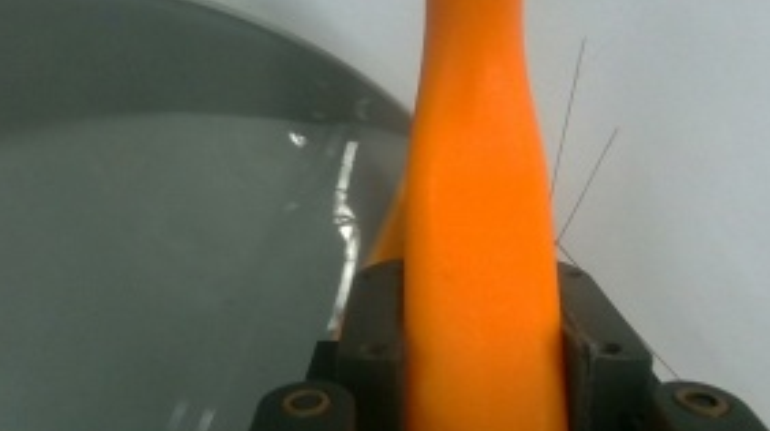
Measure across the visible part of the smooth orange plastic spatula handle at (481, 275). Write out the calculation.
Actual span ~ 2.2 cm
Endpoints: (405, 275), (555, 275)
Span in the image = 555 - 405 = 150 px
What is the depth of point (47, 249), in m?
0.153
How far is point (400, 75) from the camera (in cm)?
16.9
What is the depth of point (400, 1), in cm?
17.5
